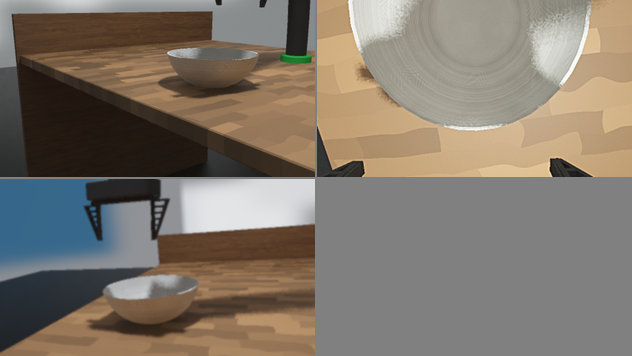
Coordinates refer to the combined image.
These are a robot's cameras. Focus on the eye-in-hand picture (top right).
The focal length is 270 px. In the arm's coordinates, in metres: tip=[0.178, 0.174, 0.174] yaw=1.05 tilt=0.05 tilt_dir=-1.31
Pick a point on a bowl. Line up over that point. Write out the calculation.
Bowl: at (469, 2)
Where the gripper would land: (476, 103)
Offset right in the image ~ -0.006 m
Offset up in the image ~ 0.098 m
Image right, in the arm's axes = (cos(yaw), sin(yaw)) = (cos(1.05), sin(1.05)) = (0.498, 0.867)
Image up, in the arm's axes = (-sin(yaw), cos(yaw)) = (-0.867, 0.498)
Move = offset right * image right + offset up * image up = -0.006 * (0.498, 0.867) + 0.098 * (-0.867, 0.498) = (-0.088, 0.044) m
Target = tip + move = (0.178, 0.174) + (-0.088, 0.044) = (0.090, 0.218) m
Length of the move = sqrt((-0.088)**2 + 0.044**2) = 0.098 m
Lined up before moving (within 0.02 m)? 0.098 >= 0.02, so no
